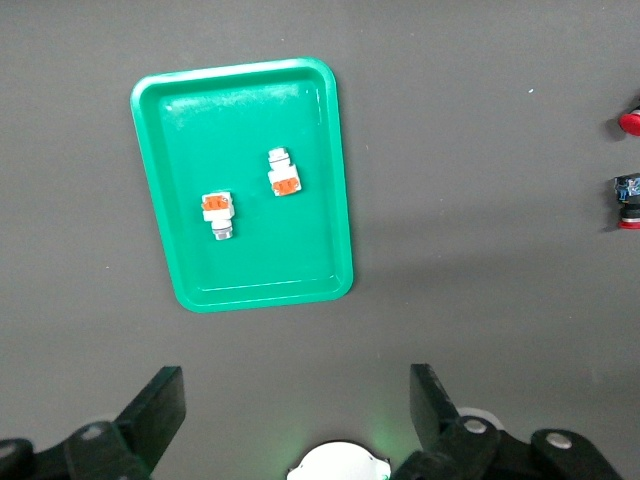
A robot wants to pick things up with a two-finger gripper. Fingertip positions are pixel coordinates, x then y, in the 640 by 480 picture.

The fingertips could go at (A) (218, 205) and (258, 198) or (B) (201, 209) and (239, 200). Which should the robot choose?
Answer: B

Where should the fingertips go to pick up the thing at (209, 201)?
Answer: [[202, 216], [242, 212]]

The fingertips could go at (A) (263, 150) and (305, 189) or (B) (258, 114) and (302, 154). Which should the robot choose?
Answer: A

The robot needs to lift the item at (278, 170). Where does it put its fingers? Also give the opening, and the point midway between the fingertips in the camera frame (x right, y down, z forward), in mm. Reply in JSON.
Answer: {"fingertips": [[263, 174], [304, 164]], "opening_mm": 59, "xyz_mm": [-55, -103, 536]}

